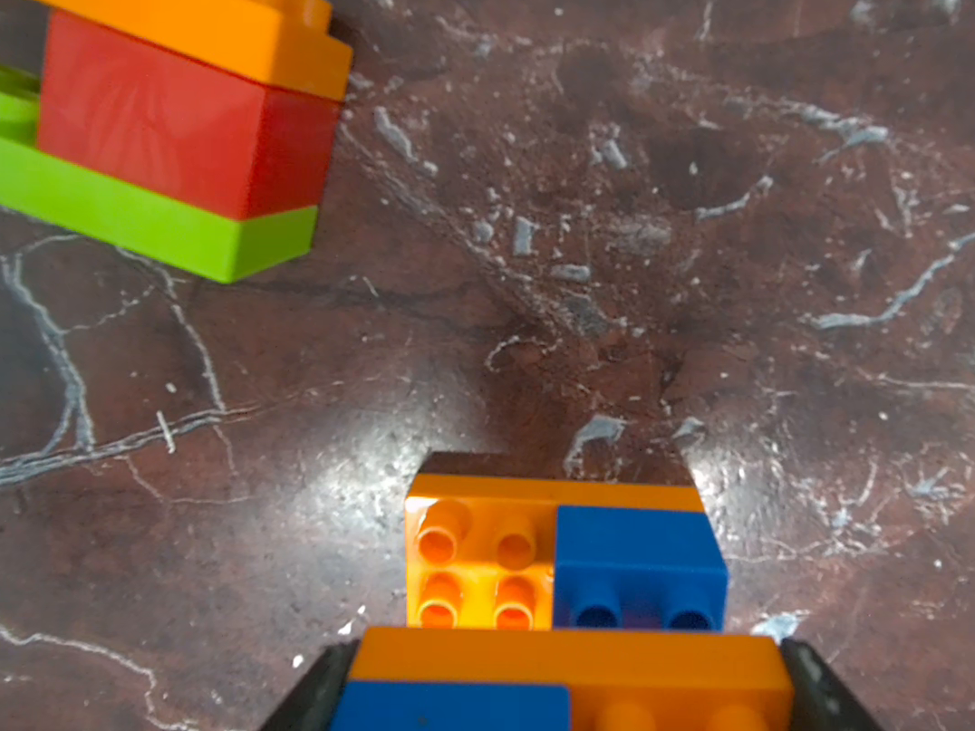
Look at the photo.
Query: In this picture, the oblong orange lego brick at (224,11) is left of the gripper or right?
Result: left
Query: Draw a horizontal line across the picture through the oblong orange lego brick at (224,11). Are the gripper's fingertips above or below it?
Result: below
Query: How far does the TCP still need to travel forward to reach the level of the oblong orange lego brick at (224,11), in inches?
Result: about 1.3 in
